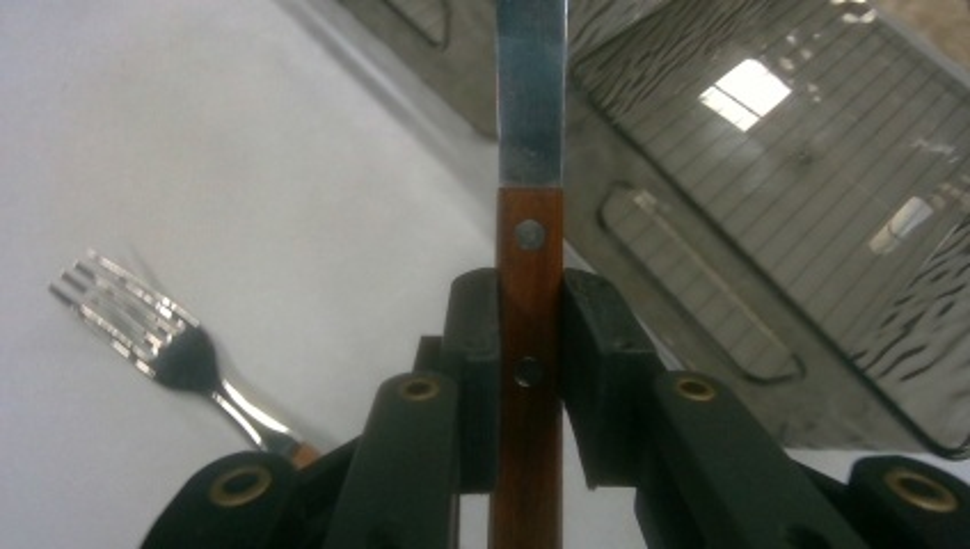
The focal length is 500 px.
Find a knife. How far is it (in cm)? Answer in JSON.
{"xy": [527, 497], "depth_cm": 8.6}
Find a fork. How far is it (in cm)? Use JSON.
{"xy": [140, 321], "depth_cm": 18.9}
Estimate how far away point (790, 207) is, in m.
0.240
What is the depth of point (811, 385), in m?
0.150
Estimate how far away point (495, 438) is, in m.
0.070
